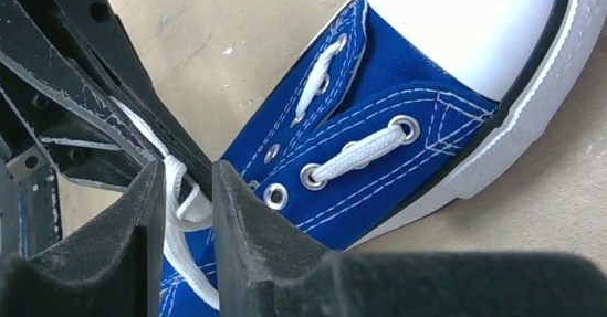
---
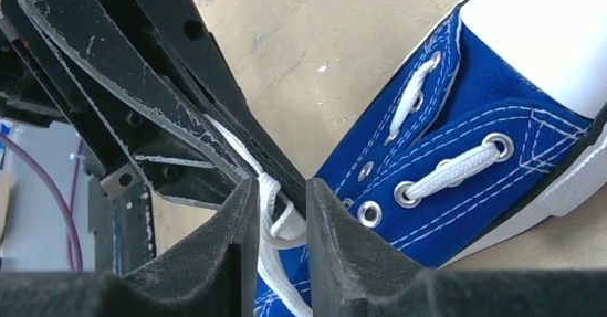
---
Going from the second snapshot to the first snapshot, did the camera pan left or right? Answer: right
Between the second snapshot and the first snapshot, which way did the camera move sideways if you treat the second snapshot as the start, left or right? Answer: right
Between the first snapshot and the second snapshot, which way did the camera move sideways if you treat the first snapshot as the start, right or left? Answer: left
